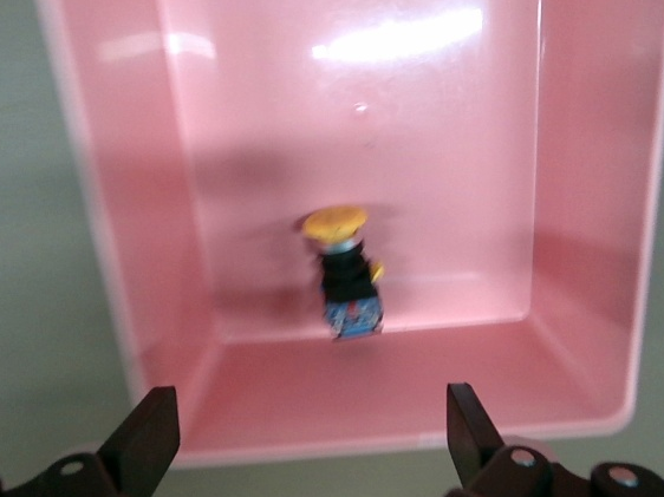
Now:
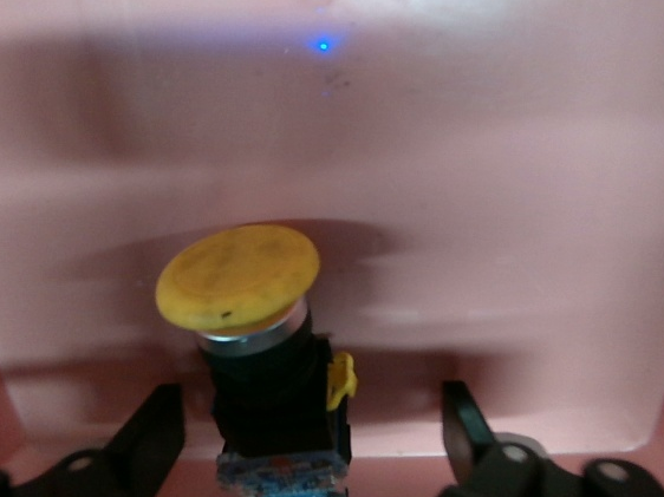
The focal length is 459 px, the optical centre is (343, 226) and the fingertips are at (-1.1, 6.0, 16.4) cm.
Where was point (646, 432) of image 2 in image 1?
[527, 307]
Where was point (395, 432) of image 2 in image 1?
[401, 317]
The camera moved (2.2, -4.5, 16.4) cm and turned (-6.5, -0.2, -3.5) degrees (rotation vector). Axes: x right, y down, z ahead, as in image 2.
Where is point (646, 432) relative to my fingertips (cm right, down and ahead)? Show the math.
In image 1: (527, 307)
Lens distortion: small
Corrected for the turn = (527, 307) rotated by (6.5, 0.2, 3.5) degrees = (522, 265)
Shift in y = 265 - 432 = -167 px
Pixels from centre = 265 - 226 = 39 px
Depth = (focal length × move down - pixels from centre × move ahead) / shift = (459 × (-4.5) - 39 × 16.4) / (-167) = (-2065.5 - 639.6) / (-167) = -2705.1 / (-167) = 16.2 cm
Right of the camera ≈ 10.9 cm
Down from the camera ≈ 7.4 cm
Offset = (right, down, depth) - fingertips = (10.9, 7.4, 16.2) - (-1.1, 6.0, 16.4) = (12.0, 1.4, -0.2) cm
Would closing now pinch that exact spot? no
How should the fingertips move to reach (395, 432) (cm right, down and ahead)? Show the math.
In image 1: (401, 317)
Lens distortion: small
Corrected for the turn = (401, 317) rotated by (6.5, 0.2, 3.5) degrees = (398, 267)
Shift in y = 267 - 432 = -165 px
Pixels from centre = 267 - 226 = 41 px
Depth = (focal length × move down - pixels from centre × move ahead) / shift = (459 × (-4.5) - 41 × 16.4) / (-165) = (-2065.5 - 672.4) / (-165) = -2737.9 / (-165) = 16.6 cm
Right of the camera = (x - centre x) × depth / focal length = (395 - 343) × 16.6 / 459 = 1.9 cm
Down from the camera = (y - centre y) × depth / focal length = (432 - 226) × 16.6 / 459 = 7.5 cm
Offset = (right, down, depth) - fingertips = (1.9, 7.5, 16.6) - (-1.1, 6.0, 16.4) = (3.0, 1.5, 0.2) cm
Would closing now pinch that exact spot? maybe
